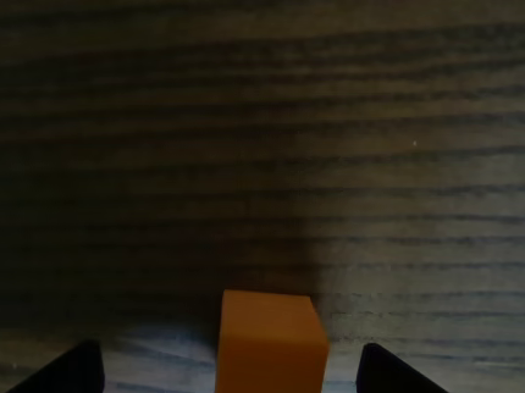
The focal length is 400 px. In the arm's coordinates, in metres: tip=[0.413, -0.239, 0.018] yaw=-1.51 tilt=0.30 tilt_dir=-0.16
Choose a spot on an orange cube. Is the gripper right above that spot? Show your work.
Orange cube: at (267, 361)
Where the gripper would land: (226, 367)
Offset right in the image ≈ 0.010 m
Offset up in the image ≈ 0.003 m
Image right, in the arm's axes = (cos(yaw), sin(yaw)) = (cos(-1.51), sin(-1.51)) = (0.061, -0.998)
Image up, in the arm's axes = (-sin(yaw), cos(yaw)) = (0.998, 0.061)
Move = offset right × image right + offset up × image up = 0.010 × (0.061, -0.998) + 0.003 × (0.998, 0.061) = (0.004, -0.010) m
Goal = tip + move = (0.413, -0.239) + (0.004, -0.010) = (0.417, -0.249) m
Distance to move = √(0.004² + (-0.010)²) = 0.011 m
Lined up (within 0.02 m)? 0.011 < 0.02, so yes
